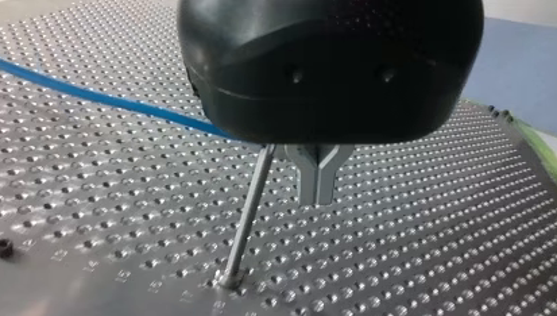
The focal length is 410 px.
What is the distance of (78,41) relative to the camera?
1.704 feet

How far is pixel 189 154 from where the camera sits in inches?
14.87

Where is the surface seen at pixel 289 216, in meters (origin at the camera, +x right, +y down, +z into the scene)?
(0.009, 0.049, 0.341)

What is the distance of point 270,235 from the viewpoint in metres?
0.314

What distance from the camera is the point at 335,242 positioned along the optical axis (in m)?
0.332

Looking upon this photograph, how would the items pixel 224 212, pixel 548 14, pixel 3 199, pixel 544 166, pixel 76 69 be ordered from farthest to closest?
pixel 548 14 > pixel 544 166 > pixel 76 69 > pixel 224 212 > pixel 3 199

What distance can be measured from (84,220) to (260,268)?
123 millimetres

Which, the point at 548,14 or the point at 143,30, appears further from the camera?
the point at 548,14

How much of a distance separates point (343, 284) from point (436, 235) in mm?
132

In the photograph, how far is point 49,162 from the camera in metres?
0.315

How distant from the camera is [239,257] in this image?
0.838ft

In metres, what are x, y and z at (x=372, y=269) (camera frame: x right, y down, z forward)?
(0.073, 0.086, 0.313)

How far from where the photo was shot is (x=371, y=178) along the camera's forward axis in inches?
17.04

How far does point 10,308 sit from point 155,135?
20.4 centimetres

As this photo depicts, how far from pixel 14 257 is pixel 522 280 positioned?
38.9cm

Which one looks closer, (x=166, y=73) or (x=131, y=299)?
(x=131, y=299)

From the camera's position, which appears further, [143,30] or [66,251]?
[143,30]

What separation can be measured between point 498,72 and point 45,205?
1.082 m

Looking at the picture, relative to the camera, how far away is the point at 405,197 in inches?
16.48

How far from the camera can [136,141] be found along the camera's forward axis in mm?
375

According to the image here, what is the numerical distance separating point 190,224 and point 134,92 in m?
0.209

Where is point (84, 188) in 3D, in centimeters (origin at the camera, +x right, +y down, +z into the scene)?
(-14.4, 2.3, 30.6)

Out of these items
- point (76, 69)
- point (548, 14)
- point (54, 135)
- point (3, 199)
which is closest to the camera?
point (3, 199)
